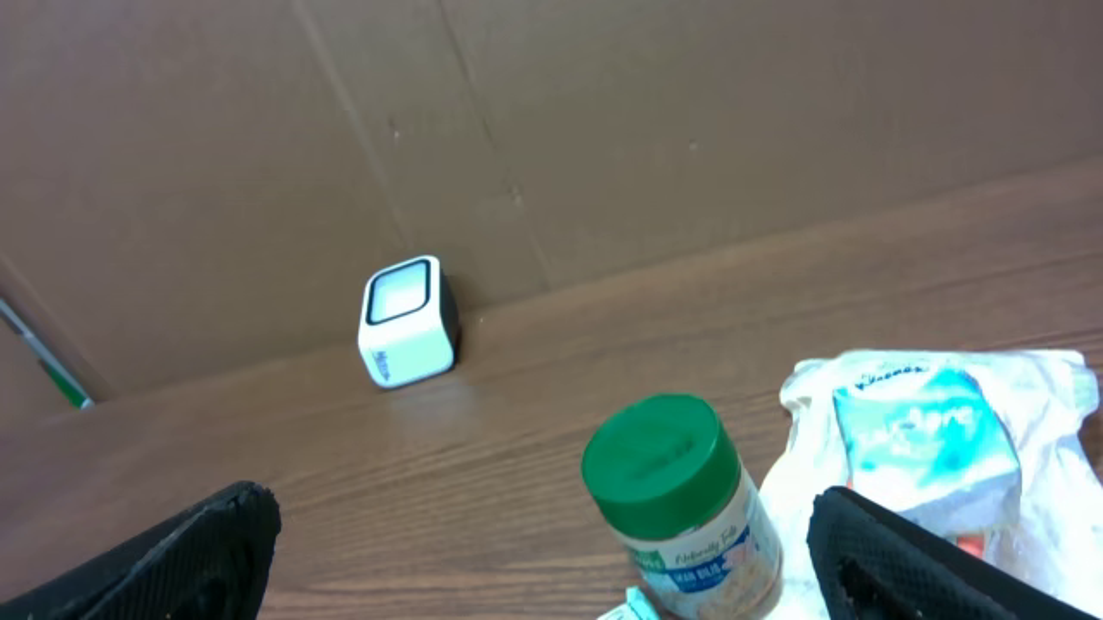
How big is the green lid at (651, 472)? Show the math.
Actual size: about 6.0 cm
Edge pixels: (595, 500), (726, 435)
Size in the image = sqrt((726 - 595)^2 + (500 - 435)^2) = 146 px
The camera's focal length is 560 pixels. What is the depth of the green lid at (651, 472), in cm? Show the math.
Depth = focal length * actual size / size in the image = 560 * 6.0 / 146 = 23.0 cm
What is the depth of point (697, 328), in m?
0.474
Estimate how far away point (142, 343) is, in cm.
85.2
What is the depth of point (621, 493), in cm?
22.7
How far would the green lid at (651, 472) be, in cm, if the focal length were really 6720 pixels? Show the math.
Depth = focal length * actual size / size in the image = 6720 * 6.0 / 146 = 276.2 cm
